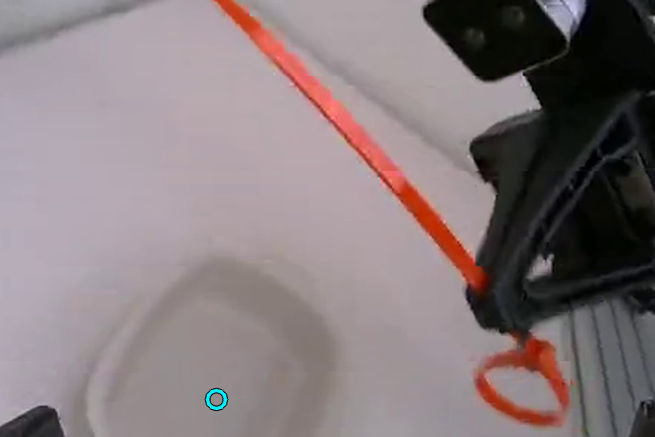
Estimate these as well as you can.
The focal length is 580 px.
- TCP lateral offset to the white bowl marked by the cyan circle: 9 cm left
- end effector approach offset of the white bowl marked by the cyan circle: 23 cm
